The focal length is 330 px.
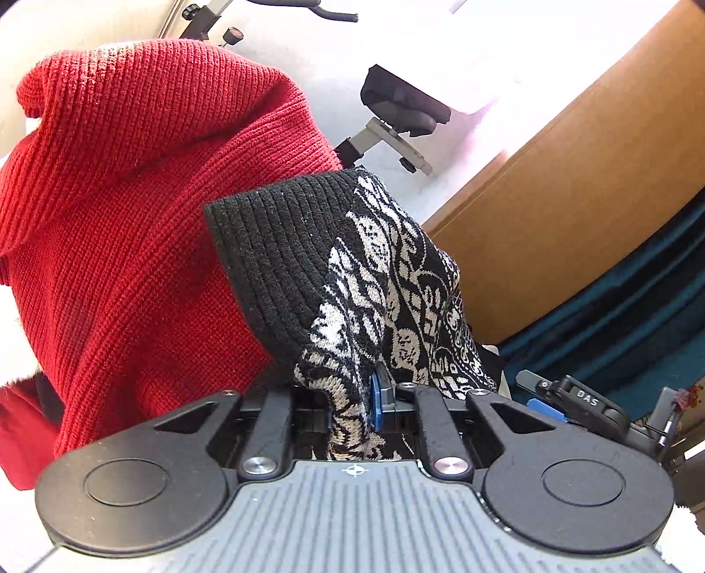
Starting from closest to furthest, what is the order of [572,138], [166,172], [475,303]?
1. [166,172]
2. [572,138]
3. [475,303]

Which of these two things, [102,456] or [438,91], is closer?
[102,456]

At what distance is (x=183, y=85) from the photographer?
134mm

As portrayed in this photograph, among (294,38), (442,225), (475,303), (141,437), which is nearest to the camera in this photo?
(141,437)

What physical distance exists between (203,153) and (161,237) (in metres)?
0.057

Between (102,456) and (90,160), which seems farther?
(90,160)

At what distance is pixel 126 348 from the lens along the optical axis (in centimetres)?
13.3

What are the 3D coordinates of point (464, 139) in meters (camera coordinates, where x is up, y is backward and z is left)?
(0.418, -0.799, -0.295)

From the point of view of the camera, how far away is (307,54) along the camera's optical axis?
2.997 feet

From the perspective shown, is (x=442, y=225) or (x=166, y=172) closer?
(x=166, y=172)

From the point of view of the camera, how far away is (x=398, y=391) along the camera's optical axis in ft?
0.344

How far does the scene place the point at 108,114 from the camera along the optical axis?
0.329 ft

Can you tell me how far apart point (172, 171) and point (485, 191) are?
1.632 ft

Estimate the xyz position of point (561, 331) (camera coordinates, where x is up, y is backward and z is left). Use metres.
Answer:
(-0.090, -0.652, -0.473)

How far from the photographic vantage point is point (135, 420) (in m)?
0.137

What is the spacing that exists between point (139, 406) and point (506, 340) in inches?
29.33

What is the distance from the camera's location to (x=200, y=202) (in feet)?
0.481

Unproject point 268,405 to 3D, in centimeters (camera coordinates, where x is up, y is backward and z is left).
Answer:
(-3.1, -8.4, 2.4)

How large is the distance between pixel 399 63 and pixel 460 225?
40.1cm

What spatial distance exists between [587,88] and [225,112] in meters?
0.523

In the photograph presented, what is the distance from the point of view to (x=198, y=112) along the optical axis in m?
0.146

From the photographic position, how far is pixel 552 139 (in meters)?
0.422

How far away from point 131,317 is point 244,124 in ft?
0.443
